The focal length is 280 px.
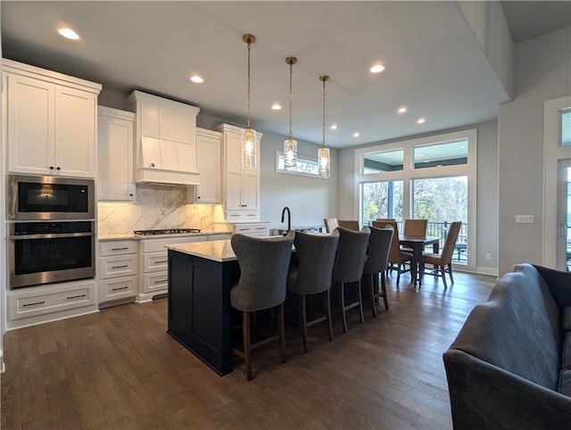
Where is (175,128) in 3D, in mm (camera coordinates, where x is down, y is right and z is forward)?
(-1307, -1673, 4242)

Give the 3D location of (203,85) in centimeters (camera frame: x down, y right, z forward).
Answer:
(-177, -111, 381)

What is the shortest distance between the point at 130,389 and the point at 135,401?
0.16m

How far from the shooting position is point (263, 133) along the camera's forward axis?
241 inches

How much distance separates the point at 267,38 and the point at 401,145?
4.94 meters

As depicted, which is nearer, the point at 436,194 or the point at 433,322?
the point at 433,322

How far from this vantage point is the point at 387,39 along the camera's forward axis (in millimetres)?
2758

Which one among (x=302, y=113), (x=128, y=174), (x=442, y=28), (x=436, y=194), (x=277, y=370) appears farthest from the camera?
(x=436, y=194)

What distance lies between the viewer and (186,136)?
4.38m

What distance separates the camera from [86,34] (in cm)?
270

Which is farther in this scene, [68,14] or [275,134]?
[275,134]

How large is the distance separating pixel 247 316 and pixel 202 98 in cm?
348

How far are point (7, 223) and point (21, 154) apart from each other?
0.73 meters

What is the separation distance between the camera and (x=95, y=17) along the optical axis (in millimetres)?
2471

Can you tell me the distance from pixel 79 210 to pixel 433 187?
21.5ft

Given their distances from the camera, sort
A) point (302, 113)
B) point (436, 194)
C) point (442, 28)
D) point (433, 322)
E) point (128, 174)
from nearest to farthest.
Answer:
1. point (442, 28)
2. point (433, 322)
3. point (128, 174)
4. point (302, 113)
5. point (436, 194)

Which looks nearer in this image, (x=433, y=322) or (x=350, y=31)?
(x=350, y=31)

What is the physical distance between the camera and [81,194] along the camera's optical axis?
329 centimetres

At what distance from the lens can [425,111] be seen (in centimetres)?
489

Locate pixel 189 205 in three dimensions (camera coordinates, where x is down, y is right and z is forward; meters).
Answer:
(-0.16, -1.68, 4.90)

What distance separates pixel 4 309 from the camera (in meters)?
2.82

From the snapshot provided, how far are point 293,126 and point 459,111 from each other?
3.00 m

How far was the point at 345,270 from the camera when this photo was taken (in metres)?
2.85
